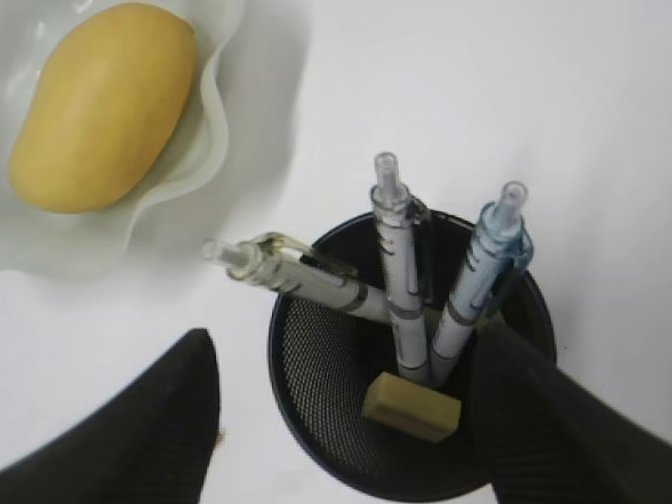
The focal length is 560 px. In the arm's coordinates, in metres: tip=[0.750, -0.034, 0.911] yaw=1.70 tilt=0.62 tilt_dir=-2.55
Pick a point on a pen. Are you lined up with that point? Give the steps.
Pen: pixel (501, 240)
Spot straight below the gripper: (411, 349)
Offset right in the picture ≈ 0.033 m
Offset up in the picture ≈ 0.029 m
Picture right, in the arm's axes = (cos(yaw), sin(yaw)) = (cos(1.70), sin(1.70)) = (-0.129, 0.992)
Picture up, in the arm's axes = (-sin(yaw), cos(yaw)) = (-0.992, -0.129)
Move = offset right · picture right + offset up · picture up = 0.033 · (-0.129, 0.992) + 0.029 · (-0.992, -0.129) = (-0.033, 0.029) m
Target = tip + move = (0.750, -0.034) + (-0.033, 0.029) = (0.717, -0.005) m
Distance to move = √((-0.033)² + 0.029²) = 0.044 m
Lined up (within 0.02 m)? 0.044 ≥ 0.02, so no
